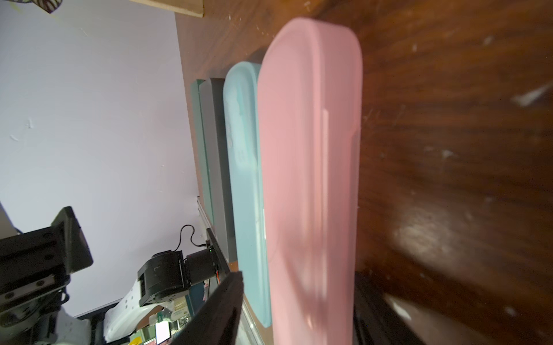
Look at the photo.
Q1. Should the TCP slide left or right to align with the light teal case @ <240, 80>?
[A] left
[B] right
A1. [A]

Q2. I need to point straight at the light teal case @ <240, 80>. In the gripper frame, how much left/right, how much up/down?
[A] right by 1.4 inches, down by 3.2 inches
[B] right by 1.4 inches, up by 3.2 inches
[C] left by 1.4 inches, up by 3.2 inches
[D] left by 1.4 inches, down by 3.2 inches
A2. [C]

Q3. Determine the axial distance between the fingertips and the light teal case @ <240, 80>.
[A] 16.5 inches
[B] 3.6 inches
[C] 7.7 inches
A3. [B]

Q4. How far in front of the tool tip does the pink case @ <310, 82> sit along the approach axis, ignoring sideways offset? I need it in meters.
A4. 0.012 meters

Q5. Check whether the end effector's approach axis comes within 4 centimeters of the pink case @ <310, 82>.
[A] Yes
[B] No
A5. [B]

